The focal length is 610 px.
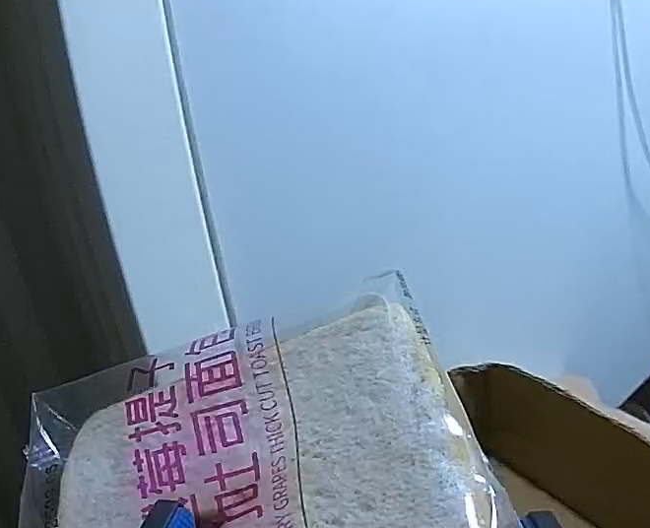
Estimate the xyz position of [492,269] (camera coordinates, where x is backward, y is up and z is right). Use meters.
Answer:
(-0.354, -0.002, 0.100)

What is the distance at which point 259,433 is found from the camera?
11.8cm

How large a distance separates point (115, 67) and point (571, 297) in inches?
14.11

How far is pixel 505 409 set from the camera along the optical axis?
12.14 inches

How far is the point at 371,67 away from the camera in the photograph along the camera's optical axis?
262 millimetres

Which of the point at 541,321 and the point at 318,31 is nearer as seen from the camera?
the point at 318,31

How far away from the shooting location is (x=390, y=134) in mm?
278

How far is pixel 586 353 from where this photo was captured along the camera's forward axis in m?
0.470

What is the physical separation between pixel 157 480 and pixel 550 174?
1.064 feet

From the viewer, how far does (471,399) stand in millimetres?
317

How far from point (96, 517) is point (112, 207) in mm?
114

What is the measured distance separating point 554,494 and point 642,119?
31.0 cm

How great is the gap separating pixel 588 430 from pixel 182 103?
0.742ft

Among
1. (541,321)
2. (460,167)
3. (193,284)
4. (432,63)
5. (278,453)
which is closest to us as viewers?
(278,453)

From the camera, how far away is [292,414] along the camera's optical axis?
12.0 cm

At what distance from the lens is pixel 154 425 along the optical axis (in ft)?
0.417

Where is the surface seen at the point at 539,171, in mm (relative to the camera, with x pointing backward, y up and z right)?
(-359, 60, 131)

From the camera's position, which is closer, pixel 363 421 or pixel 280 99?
pixel 363 421

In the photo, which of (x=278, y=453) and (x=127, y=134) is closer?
(x=278, y=453)

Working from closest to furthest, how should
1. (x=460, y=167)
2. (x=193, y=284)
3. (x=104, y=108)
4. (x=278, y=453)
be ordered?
(x=278, y=453) → (x=104, y=108) → (x=193, y=284) → (x=460, y=167)

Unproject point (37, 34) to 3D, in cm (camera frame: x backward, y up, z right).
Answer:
(-18.7, 8.4, -10.0)

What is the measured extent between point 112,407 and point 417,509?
0.249 ft

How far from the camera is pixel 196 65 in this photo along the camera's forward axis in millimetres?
210
